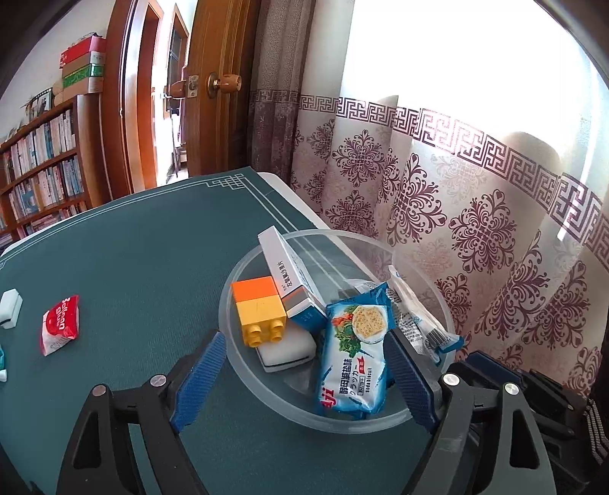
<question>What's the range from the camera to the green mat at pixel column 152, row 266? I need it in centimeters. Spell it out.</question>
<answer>Twenty-five centimetres</answer>
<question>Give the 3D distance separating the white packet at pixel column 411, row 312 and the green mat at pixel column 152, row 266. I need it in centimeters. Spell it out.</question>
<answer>Thirty centimetres</answer>
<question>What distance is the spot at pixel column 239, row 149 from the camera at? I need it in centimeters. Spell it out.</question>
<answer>Eighty centimetres</answer>
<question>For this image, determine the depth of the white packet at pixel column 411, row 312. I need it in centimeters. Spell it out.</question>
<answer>Nineteen centimetres</answer>
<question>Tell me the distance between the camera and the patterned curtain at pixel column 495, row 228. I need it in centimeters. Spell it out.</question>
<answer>Twenty-seven centimetres</answer>
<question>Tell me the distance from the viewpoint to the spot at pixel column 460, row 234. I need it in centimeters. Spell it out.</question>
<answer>Thirty-one centimetres</answer>
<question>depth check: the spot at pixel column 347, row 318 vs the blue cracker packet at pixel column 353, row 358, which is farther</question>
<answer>The spot at pixel column 347, row 318</answer>
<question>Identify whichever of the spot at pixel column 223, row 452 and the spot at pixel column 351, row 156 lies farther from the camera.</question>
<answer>The spot at pixel column 351, row 156</answer>
